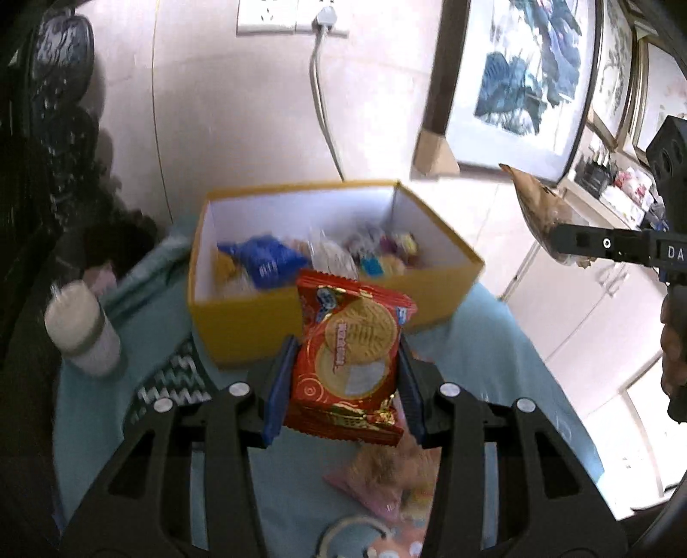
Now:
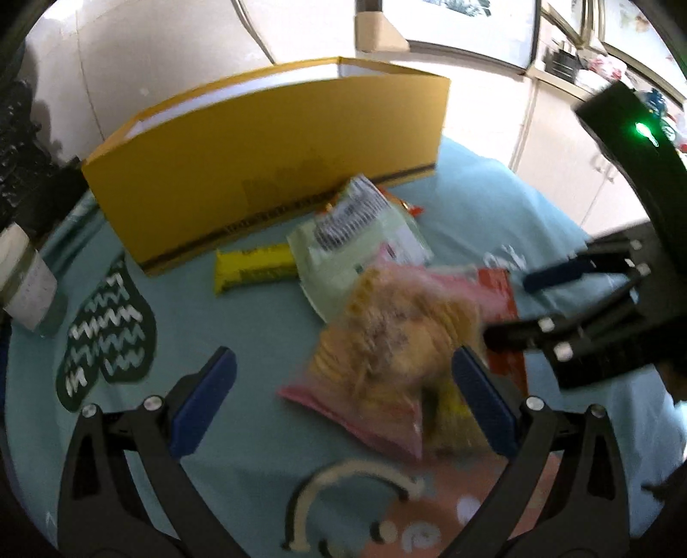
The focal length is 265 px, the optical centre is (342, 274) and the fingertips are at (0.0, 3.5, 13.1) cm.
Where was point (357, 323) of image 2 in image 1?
[381, 456]
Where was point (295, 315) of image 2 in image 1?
[345, 444]
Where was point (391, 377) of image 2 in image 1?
[389, 483]
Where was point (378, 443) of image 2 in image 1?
[376, 510]
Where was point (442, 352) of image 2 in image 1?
[420, 476]
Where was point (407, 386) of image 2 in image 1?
[395, 488]
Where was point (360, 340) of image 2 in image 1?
[381, 464]
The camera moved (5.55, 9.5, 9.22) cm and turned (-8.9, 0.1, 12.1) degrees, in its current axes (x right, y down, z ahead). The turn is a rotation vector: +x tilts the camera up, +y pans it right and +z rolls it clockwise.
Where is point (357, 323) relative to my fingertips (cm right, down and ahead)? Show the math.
In image 1: (381, 456)
Lens distortion: too large to triangulate
Depth ≈ 12.6 cm
Right of the camera = (x - centre x) * depth / focal length = (357 - 342) * 12.6 / 265 = 0.7 cm
Down from the camera = (y - centre y) * depth / focal length = (323 - 274) * 12.6 / 265 = 2.3 cm
Offset = (right, down, depth) - fingertips = (0.7, 2.3, 12.6) - (0.0, 3.5, 13.1) = (0.7, -1.2, -0.5) cm
Between the fingers? maybe
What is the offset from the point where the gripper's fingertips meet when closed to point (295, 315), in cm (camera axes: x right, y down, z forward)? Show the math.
In image 1: (345, 444)
Lens distortion: too large to triangulate
Depth ≈ 16.8 cm
Right of the camera = (x - centre x) * depth / focal length = (295 - 342) * 16.8 / 265 = -3.0 cm
Down from the camera = (y - centre y) * depth / focal length = (315 - 274) * 16.8 / 265 = 2.6 cm
Offset = (right, down, depth) - fingertips = (-3.0, 2.6, 16.8) - (0.0, 3.5, 13.1) = (-3.0, -0.9, 3.7) cm
Between the fingers? no
